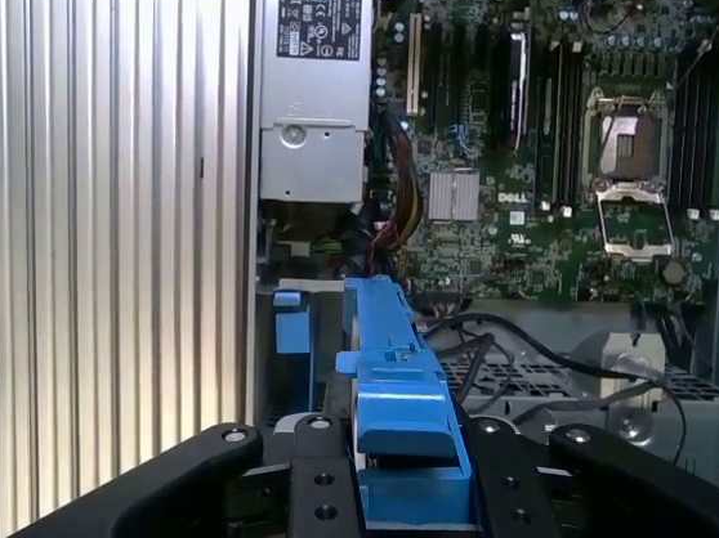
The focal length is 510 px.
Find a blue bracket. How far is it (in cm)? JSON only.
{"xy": [406, 418], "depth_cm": 10.2}
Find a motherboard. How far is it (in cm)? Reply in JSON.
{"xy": [556, 106], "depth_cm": 46.2}
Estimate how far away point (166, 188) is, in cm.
49.1
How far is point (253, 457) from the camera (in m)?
0.103
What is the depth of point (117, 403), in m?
0.499
